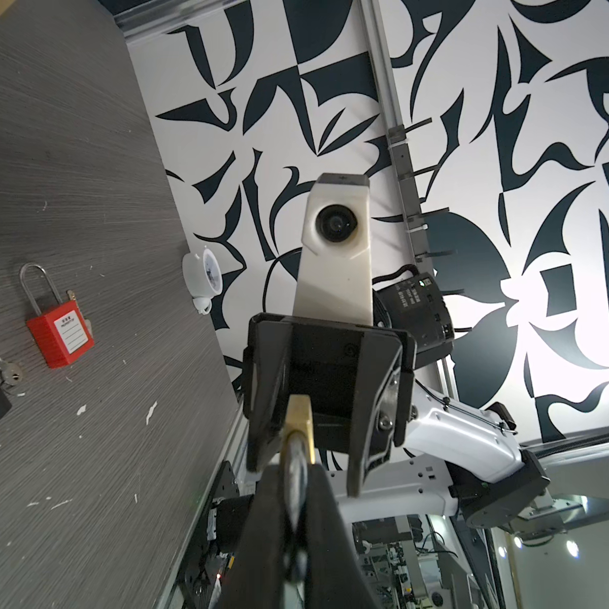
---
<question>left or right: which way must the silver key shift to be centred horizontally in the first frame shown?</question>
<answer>right</answer>
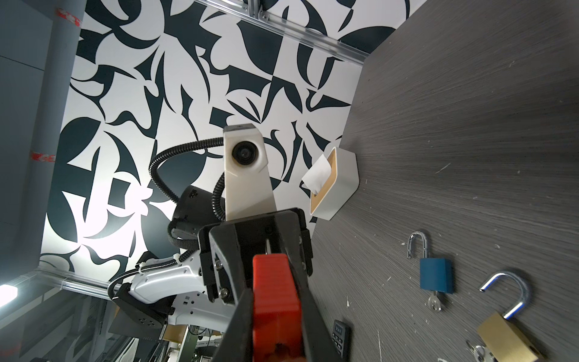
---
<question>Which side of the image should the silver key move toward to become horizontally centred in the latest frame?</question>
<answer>left</answer>
